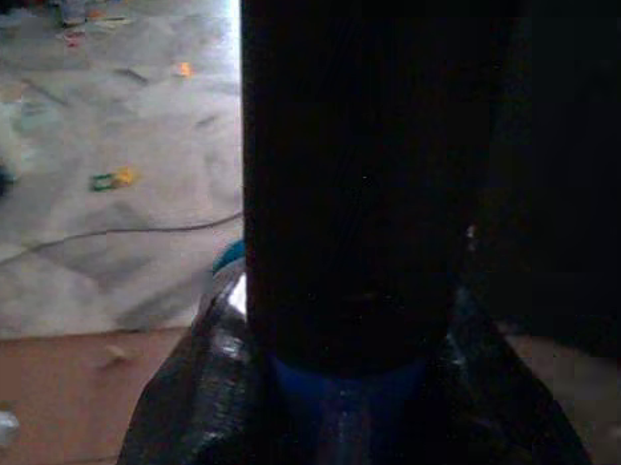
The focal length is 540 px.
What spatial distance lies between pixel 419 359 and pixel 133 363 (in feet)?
3.416

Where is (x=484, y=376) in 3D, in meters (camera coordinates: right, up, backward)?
(0.020, -0.017, -0.063)

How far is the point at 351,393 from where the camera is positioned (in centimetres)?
6.4

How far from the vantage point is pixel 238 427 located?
57mm

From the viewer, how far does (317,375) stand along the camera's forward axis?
0.063 meters

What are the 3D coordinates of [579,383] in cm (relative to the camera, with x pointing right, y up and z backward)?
(48.0, -27.2, -99.6)

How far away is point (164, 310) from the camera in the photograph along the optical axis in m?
1.124

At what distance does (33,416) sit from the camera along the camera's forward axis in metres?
0.924

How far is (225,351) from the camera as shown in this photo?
0.208 ft

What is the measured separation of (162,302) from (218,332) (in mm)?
1126

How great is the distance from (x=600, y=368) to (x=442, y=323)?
1.113 metres

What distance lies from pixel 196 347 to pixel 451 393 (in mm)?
30

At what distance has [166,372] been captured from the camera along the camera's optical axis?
0.065m

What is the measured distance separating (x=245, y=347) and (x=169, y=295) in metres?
1.140

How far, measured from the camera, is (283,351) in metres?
0.064

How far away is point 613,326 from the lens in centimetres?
97.1

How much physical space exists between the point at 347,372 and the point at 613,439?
1.043 m

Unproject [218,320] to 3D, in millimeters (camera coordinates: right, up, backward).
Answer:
(-12, -11, -67)
